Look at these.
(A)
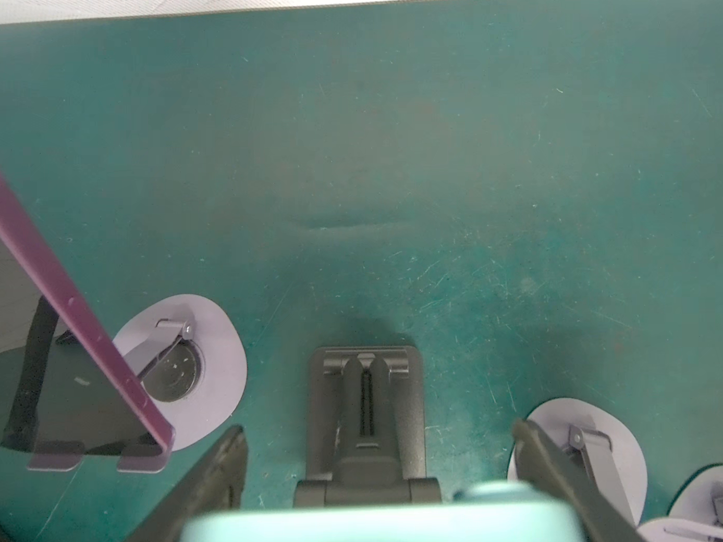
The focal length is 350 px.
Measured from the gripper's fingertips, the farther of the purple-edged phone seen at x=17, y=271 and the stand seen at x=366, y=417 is the purple-edged phone.
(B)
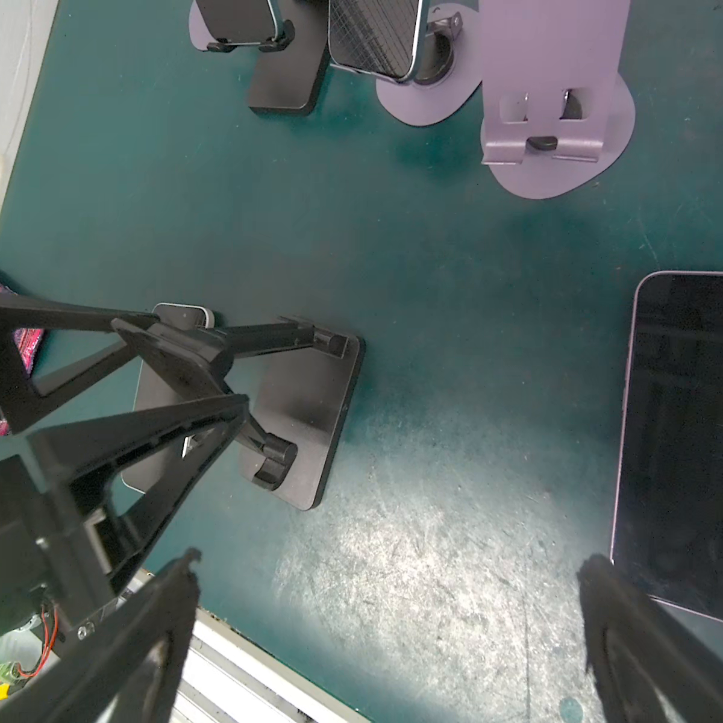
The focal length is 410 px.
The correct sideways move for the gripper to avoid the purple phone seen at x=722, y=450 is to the left.
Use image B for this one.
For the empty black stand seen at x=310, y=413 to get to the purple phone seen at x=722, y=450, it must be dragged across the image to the right.
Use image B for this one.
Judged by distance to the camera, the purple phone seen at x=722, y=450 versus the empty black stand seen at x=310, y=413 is closer.
